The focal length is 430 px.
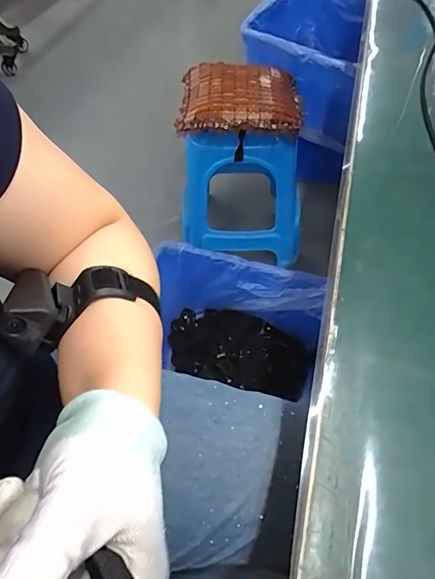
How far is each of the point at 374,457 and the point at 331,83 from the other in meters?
1.013

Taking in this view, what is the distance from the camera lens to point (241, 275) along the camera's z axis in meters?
1.036

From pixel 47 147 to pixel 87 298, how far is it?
0.114m

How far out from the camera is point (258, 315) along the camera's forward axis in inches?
43.87

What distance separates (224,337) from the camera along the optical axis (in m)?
1.098

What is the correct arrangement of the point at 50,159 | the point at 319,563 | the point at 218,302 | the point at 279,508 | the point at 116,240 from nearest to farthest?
the point at 319,563 < the point at 50,159 < the point at 116,240 < the point at 279,508 < the point at 218,302

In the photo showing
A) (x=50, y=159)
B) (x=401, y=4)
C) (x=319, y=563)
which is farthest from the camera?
(x=401, y=4)

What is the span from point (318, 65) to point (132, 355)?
1.022 metres

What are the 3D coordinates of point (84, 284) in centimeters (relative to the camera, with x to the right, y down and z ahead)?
(-8.9, -0.3, 28.6)

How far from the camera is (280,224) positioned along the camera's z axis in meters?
1.230

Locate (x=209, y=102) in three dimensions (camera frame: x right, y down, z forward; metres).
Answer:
(-0.017, -0.424, 0.972)

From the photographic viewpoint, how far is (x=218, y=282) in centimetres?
107.1

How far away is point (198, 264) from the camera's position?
1.080 metres

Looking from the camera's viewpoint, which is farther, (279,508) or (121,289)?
(279,508)

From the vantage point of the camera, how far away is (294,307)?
102.3 cm

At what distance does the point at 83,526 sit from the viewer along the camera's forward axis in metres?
0.149

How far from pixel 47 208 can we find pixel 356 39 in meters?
1.210

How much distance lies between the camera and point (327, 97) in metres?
1.089

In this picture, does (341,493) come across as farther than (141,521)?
Yes

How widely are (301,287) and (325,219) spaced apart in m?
0.503

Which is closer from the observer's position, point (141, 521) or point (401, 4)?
point (141, 521)

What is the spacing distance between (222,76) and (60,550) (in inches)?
41.76

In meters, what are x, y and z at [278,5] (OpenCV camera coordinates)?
(0.166, -0.770, 1.160)
